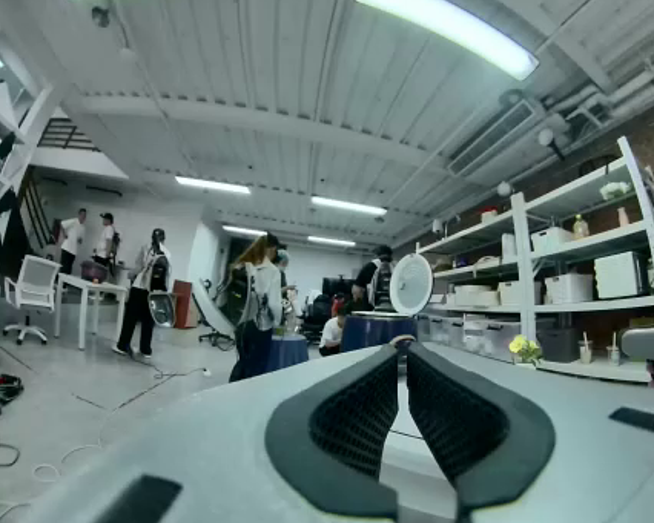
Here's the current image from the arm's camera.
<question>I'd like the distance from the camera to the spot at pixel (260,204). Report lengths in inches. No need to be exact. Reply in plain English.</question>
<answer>From the viewpoint of this photo, the spot at pixel (260,204) is 200 in away.</answer>
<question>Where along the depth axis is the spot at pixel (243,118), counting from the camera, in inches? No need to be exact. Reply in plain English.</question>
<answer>The range from the camera to the spot at pixel (243,118) is 89 in.</answer>
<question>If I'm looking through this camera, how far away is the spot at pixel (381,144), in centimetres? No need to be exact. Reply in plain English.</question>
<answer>The distance from the camera to the spot at pixel (381,144) is 239 cm.</answer>
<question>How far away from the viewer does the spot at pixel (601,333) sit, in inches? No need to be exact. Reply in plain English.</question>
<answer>The spot at pixel (601,333) has a depth from the camera of 40 in.</answer>
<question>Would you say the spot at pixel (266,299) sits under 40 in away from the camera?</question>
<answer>no</answer>
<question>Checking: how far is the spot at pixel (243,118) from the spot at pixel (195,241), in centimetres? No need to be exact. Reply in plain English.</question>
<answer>The spot at pixel (195,241) lies at a distance from the spot at pixel (243,118) of about 363 cm.</answer>
